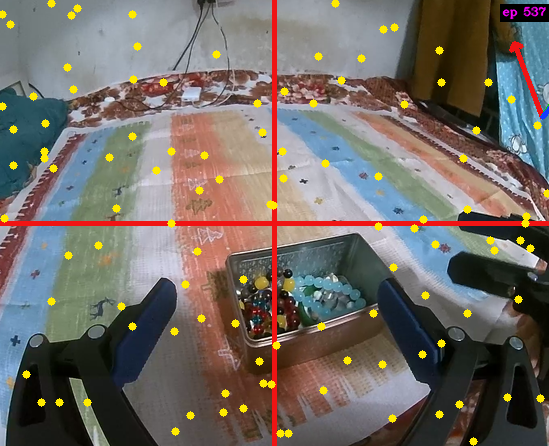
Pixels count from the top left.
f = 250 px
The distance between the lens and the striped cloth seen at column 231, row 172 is 46.4 centimetres.
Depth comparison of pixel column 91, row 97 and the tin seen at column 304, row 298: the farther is pixel column 91, row 97.
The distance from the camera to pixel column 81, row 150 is 50.6 centimetres.
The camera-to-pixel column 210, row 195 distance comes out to 39.9 centimetres.
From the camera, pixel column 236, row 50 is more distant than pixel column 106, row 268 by 65.8 centimetres.
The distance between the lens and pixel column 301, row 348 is 18.1 centimetres.
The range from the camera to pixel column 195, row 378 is 18.2 centimetres.
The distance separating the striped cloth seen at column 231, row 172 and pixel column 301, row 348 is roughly 36.0 centimetres.
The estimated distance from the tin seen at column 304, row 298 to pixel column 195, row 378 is 13.7 centimetres.
